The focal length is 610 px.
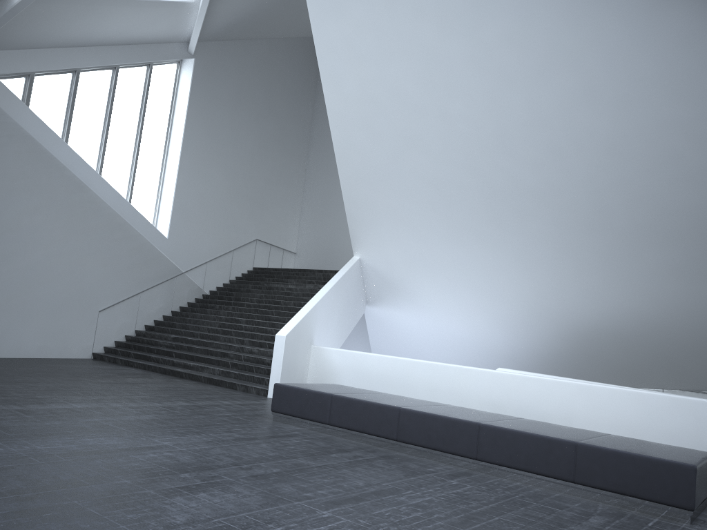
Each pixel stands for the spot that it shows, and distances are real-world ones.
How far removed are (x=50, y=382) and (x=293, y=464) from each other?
6.24 meters

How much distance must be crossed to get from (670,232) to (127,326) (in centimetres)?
1402

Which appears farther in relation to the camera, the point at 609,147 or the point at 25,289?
the point at 25,289

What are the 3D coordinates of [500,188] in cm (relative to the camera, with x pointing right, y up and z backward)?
(299, 156, -1249)

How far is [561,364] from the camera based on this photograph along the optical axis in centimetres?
1519

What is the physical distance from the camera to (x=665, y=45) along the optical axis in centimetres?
857

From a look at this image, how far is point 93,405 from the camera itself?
8.84 metres

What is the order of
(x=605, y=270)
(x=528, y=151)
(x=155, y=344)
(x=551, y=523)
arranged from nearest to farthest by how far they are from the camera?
(x=551, y=523) → (x=528, y=151) → (x=605, y=270) → (x=155, y=344)

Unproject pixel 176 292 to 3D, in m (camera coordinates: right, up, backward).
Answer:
(-5.63, -0.89, -19.48)

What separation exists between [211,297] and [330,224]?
7197mm

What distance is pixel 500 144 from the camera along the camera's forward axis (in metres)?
11.7

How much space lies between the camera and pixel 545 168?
11.4m

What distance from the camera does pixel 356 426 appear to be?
8399mm

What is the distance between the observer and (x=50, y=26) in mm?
13528

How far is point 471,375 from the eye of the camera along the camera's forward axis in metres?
11.6

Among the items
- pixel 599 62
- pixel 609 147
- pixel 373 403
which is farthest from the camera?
pixel 609 147

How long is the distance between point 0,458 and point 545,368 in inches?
517

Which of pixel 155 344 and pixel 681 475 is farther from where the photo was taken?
pixel 155 344

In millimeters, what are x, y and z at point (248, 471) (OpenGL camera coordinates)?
(-1024, -2025, -5995)

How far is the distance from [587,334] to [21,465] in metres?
11.8

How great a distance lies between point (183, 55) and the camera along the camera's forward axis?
19.0 m

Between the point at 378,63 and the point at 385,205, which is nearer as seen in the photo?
the point at 378,63

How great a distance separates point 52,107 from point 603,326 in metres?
14.2
